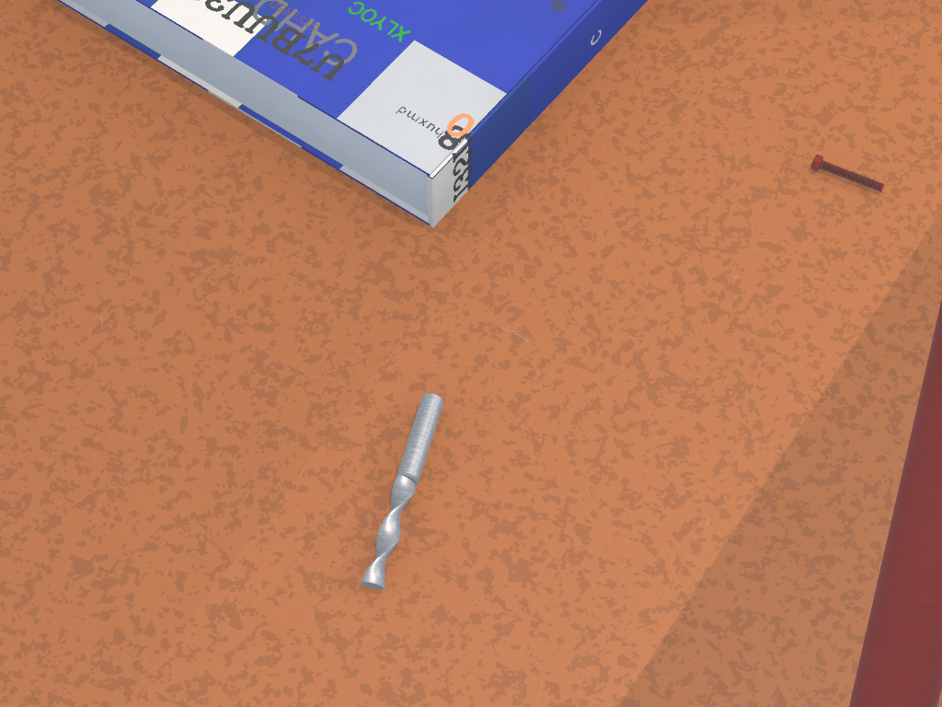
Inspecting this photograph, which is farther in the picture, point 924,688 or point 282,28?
point 282,28

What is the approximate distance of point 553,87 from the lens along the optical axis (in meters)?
0.93

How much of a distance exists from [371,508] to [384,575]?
0.078ft

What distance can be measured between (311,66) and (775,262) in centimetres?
15.2

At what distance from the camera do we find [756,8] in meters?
0.96

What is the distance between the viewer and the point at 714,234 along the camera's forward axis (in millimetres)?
906

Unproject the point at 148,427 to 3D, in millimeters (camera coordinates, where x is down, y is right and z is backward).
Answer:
(21, -93, -866)

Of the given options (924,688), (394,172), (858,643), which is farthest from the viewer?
(394,172)

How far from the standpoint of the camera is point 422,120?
35.33 inches

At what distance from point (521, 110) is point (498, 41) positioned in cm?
2.2

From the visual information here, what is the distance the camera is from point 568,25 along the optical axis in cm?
91.8

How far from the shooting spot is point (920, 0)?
0.96m

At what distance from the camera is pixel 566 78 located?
934 mm

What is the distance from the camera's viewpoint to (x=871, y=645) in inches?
24.01

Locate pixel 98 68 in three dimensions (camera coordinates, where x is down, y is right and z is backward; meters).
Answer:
(-0.089, -0.117, -0.941)

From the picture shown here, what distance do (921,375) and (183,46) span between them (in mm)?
249

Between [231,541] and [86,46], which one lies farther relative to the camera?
[86,46]

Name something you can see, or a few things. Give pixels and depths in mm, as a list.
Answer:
- bolt [844, 173]: 915 mm
